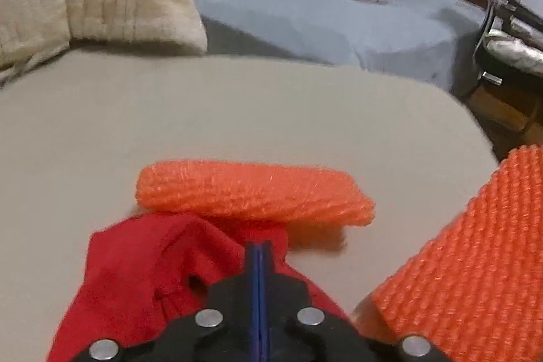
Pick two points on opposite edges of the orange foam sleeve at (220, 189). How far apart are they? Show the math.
Real size ~ 12.9 cm
Endpoints: (137, 183), (371, 200)
Size in pixels = sqrt((371 - 137)**2 + (200 - 183)**2) = 235 px
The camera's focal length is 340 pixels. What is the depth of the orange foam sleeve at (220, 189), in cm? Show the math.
Depth = focal length * real size / size in pixels = 340 * 12.9 / 235 = 18.7 cm
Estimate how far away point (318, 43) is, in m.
0.644
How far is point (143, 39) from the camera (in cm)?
37.7
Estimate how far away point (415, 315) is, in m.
0.129
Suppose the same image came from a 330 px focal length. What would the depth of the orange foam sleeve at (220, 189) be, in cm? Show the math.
Depth = focal length * real size / size in pixels = 330 * 12.9 / 235 = 18.1 cm
